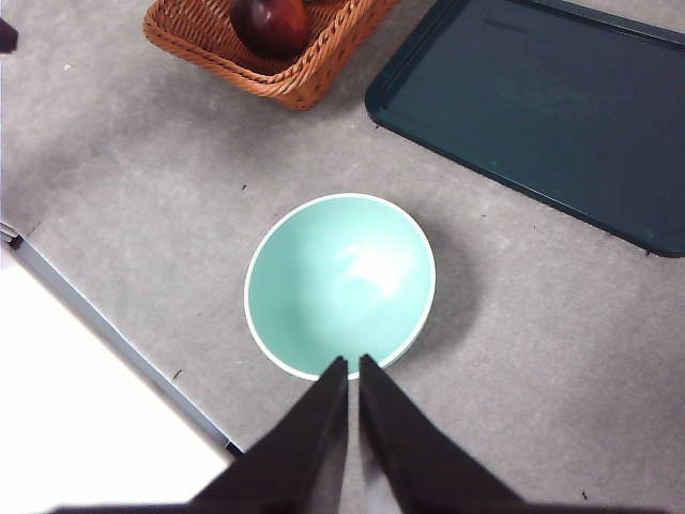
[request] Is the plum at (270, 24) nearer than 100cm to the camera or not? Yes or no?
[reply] Yes
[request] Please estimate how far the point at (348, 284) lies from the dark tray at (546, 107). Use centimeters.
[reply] The distance is about 19.6cm.
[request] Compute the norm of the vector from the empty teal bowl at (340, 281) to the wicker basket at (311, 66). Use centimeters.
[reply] Close to 16.1cm.
